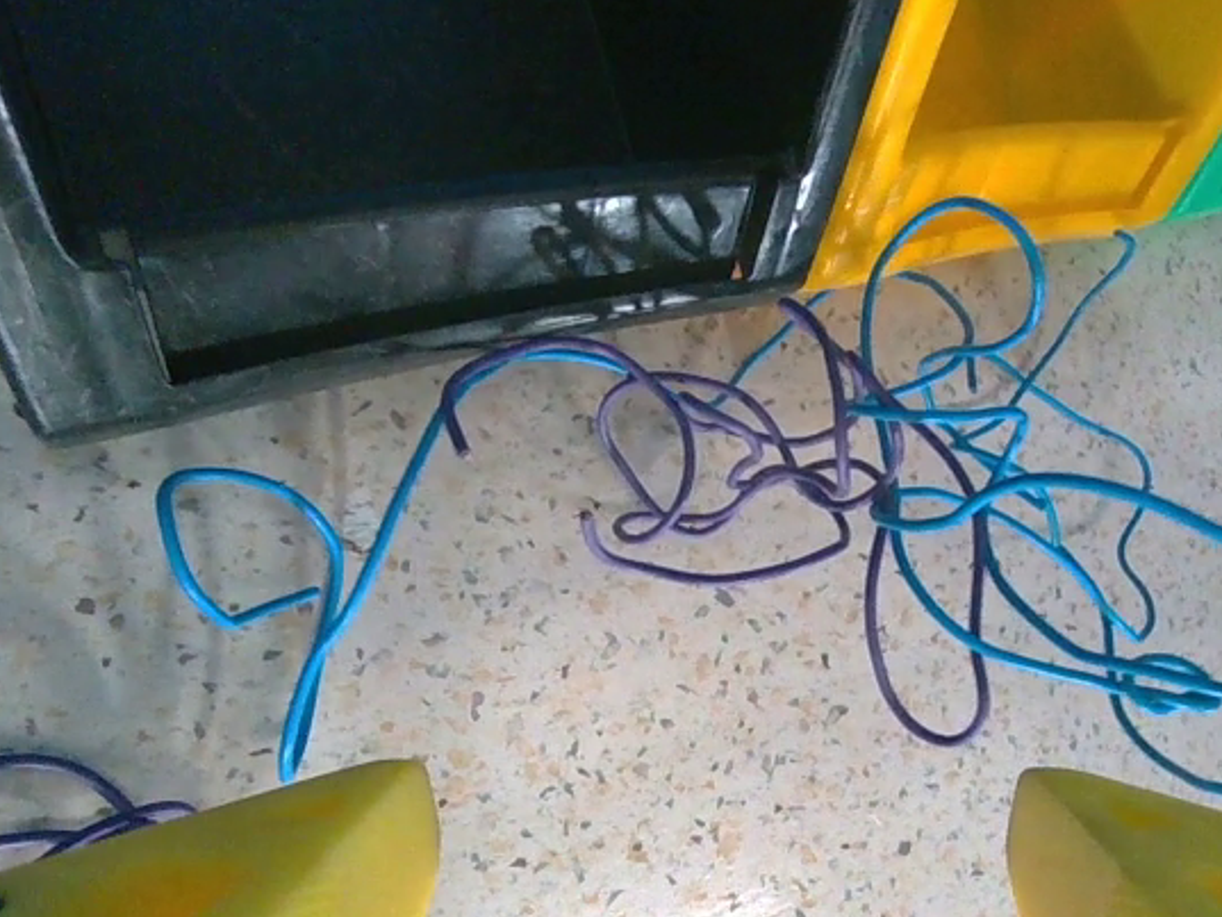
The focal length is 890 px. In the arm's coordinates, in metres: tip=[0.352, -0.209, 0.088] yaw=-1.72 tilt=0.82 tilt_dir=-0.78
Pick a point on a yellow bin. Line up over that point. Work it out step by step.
Yellow bin: pixel (1059, 80)
Where the gripper would land: (494, 739)
Gap right in the image ~ 0.134 m
Gap up in the image ~ 0.160 m
Image right, in the arm's axes = (cos(yaw), sin(yaw)) = (cos(-1.72), sin(-1.72)) = (-0.149, -0.989)
Image up, in the arm's axes = (-sin(yaw), cos(yaw)) = (0.989, -0.149)
Move = gap right * image right + gap up * image up = 0.134 * (-0.149, -0.989) + 0.160 * (0.989, -0.149) = (0.138, -0.156) m
New position = tip + move = (0.352, -0.209) + (0.138, -0.156) = (0.490, -0.365) m
Distance to move = sqrt(0.138**2 + (-0.156)**2) = 0.208 m
Lined up before moving (within 0.02 m)? 0.208 >= 0.02, so no
